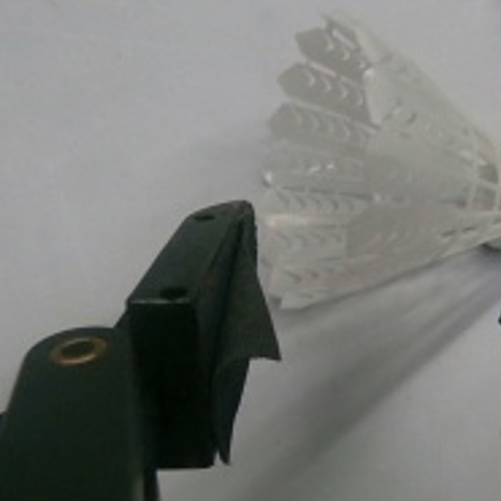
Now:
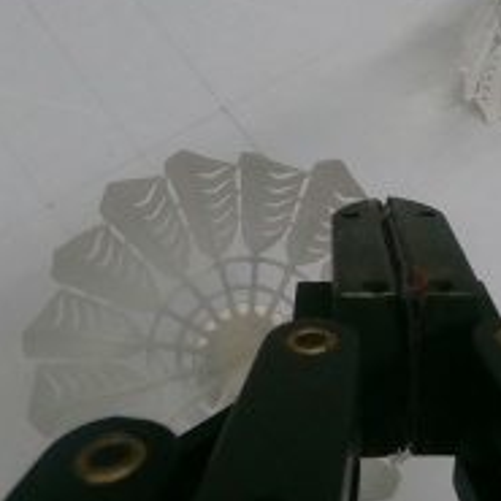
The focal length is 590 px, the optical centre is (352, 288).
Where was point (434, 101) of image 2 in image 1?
out of view
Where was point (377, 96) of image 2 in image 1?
out of view
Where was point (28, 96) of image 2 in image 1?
out of view
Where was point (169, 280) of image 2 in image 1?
out of view
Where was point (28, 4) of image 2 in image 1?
out of view
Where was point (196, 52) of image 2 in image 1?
out of view
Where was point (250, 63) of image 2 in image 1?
out of view
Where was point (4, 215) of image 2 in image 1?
out of view
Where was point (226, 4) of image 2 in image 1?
out of view
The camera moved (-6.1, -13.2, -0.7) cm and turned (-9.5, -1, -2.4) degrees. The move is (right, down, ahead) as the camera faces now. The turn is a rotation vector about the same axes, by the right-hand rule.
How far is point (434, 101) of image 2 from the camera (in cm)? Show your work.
Match in image 1: out of view, so can't triangulate
Depth: about 20.3 cm
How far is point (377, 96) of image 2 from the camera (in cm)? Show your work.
Match in image 1: out of view, so can't triangulate
Depth: about 20.0 cm
